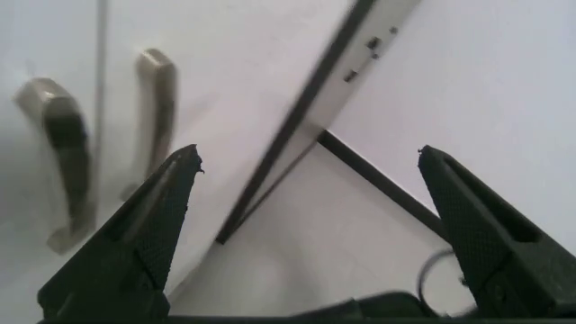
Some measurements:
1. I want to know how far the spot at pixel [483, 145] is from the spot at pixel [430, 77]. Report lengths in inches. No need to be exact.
My estimate is 10 in.
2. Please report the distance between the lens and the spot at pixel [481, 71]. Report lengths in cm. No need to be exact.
Somewhere near 73 cm.
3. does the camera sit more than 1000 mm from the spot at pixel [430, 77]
No
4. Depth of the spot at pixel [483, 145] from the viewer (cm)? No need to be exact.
I'd estimate 81 cm.
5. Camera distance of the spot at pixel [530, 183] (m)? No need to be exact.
Estimated at 0.82 m.
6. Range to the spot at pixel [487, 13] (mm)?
Approximately 671 mm.
